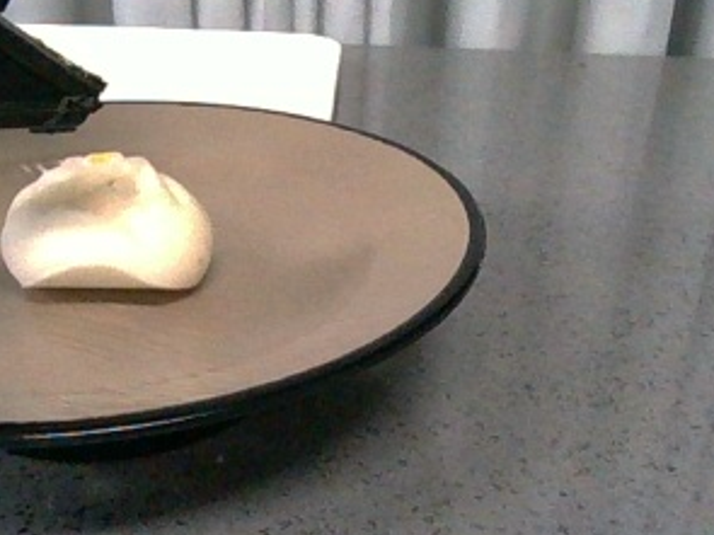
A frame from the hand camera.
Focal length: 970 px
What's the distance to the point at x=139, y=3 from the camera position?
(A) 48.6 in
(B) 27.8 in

(B)

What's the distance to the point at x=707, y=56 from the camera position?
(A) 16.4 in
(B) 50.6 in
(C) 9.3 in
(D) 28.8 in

(D)

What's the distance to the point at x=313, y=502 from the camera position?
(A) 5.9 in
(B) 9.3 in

(B)

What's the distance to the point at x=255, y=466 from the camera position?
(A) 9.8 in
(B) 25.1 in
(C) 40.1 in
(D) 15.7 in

(A)

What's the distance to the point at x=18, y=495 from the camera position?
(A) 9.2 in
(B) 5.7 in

(A)

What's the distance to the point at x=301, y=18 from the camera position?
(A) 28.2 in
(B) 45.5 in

(A)

